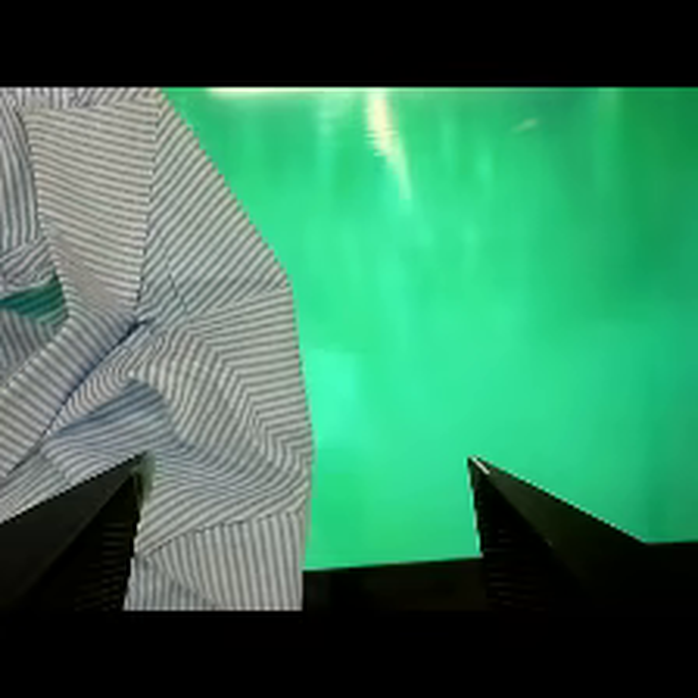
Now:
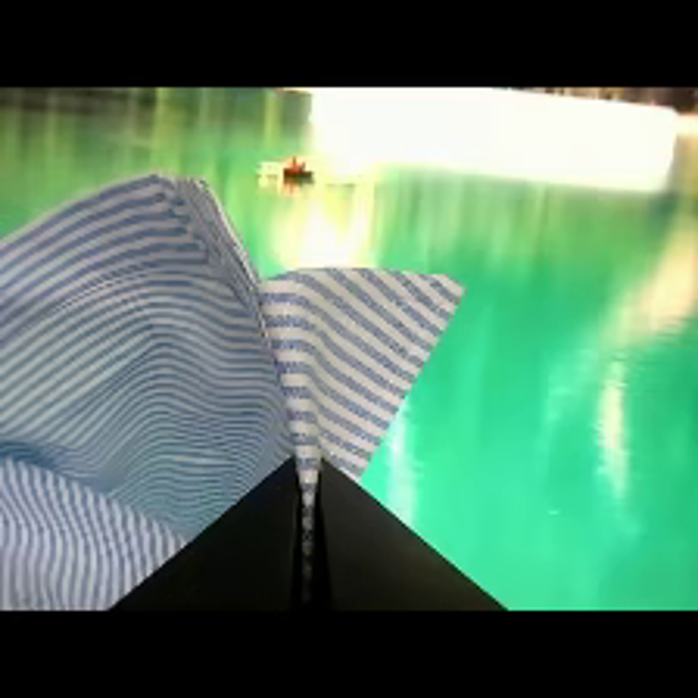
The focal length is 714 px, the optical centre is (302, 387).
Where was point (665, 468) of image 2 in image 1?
[441, 151]
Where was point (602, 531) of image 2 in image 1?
[398, 223]
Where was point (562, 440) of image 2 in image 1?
[344, 145]
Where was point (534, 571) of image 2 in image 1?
[346, 276]
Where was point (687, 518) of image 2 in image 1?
[470, 194]
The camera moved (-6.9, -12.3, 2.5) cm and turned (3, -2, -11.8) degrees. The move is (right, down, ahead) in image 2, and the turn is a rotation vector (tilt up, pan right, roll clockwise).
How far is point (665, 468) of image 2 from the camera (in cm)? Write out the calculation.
Same point in image 1: (441, 151)
Lens distortion: small
With the camera's turn undone = (441, 151) rotated by (-3, 2, 11.8) degrees = (506, 225)
Parallax in y = 225 - 468 = -243 px
Pixels from centre = 225 - 387 = -162 px
Depth = (focal length * move down - pixels from centre * move ahead) / parallax = (714 * (-12.3) - (-162) * 2.5) / (-243) = (-8782.2 - (-405)) / (-243) = -8377.2 / (-243) = 34.5 cm
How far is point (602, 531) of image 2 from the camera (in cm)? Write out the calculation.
Same point in image 1: (398, 223)
Lens distortion: small
With the camera's turn undone = (398, 223) rotated by (-3, 2, 11.8) degrees = (450, 286)
Parallax in y = 286 - 531 = -245 px
Pixels from centre = 286 - 387 = -101 px
Depth = (focal length * move down - pixels from centre * move ahead) / parallax = (714 * (-12.3) - (-101) * 2.5) / (-245) = (-8782.2 - (-252.5)) / (-245) = -8529.7 / (-245) = 34.8 cm
